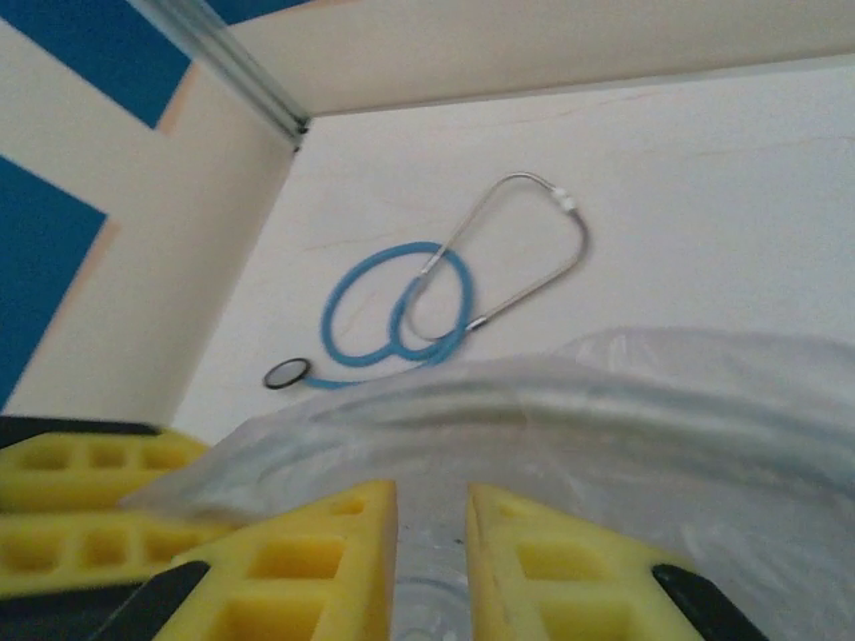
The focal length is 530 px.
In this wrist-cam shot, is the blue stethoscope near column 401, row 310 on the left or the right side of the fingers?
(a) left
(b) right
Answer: a
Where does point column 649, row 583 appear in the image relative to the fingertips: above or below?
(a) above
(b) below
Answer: b
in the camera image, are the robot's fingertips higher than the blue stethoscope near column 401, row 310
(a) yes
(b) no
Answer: b
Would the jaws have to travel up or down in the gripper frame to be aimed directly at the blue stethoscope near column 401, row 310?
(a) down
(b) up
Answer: a
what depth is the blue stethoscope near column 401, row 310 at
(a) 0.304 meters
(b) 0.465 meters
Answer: b
